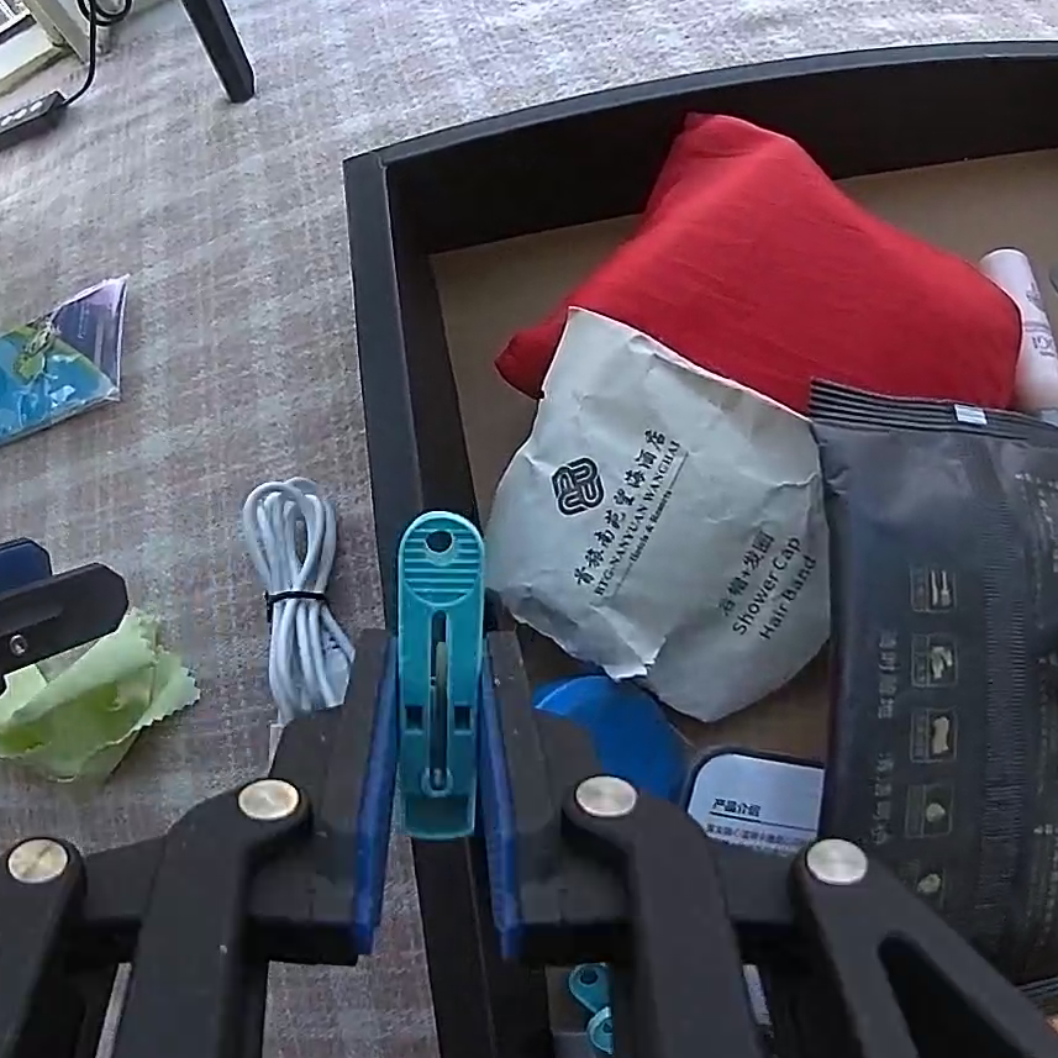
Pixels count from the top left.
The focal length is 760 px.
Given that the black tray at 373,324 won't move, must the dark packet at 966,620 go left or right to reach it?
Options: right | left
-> left
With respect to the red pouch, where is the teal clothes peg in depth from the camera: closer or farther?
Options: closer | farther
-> closer
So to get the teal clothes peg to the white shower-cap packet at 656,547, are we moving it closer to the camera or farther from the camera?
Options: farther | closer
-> farther
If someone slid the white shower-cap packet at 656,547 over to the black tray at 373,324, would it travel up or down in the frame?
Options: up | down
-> up
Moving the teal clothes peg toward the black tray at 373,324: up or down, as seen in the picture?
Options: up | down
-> up
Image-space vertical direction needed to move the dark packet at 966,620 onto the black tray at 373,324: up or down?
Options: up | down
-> up
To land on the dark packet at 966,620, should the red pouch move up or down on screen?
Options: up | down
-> down
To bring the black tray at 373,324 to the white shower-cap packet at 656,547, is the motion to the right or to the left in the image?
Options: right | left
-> right
